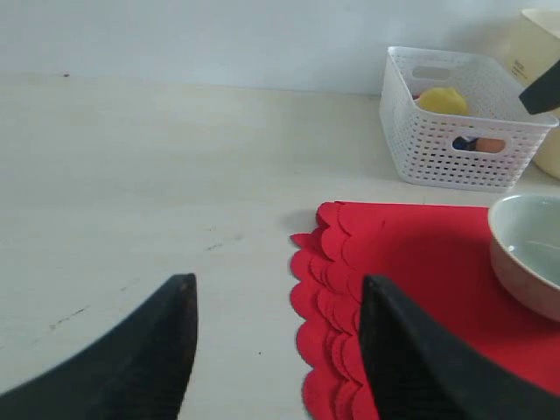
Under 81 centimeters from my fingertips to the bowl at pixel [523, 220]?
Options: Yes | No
Yes
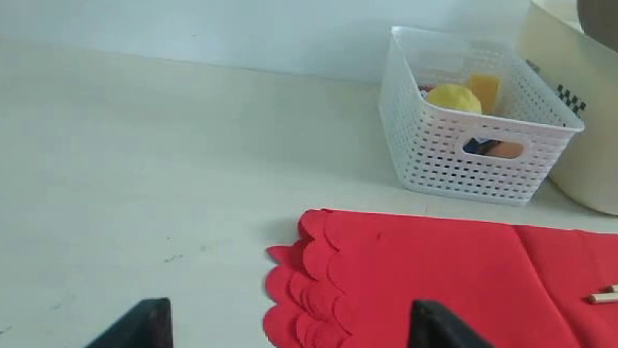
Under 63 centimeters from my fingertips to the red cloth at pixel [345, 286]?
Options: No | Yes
Yes
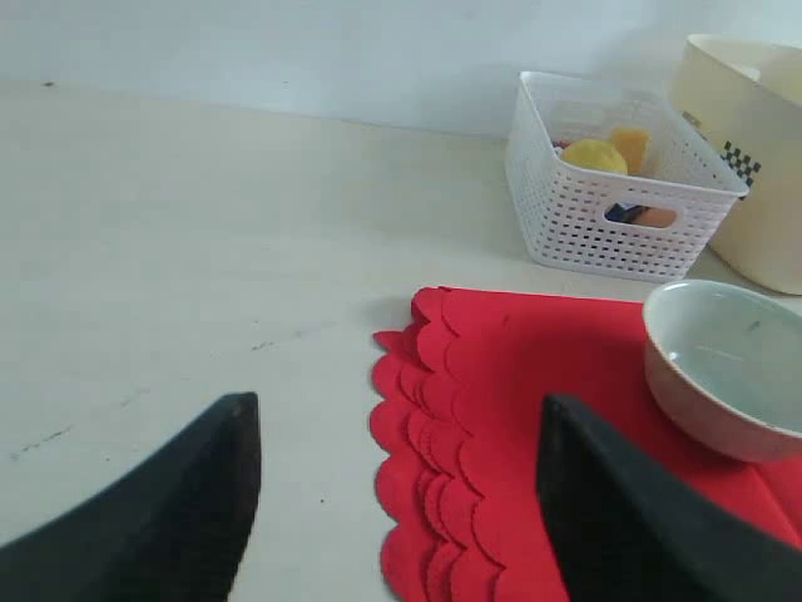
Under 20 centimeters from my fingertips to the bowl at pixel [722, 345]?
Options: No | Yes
No
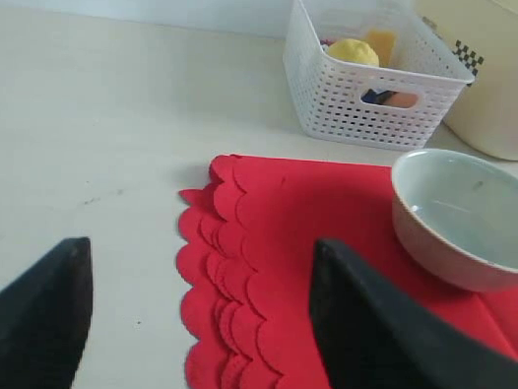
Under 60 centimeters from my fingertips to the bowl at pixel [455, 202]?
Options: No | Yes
Yes
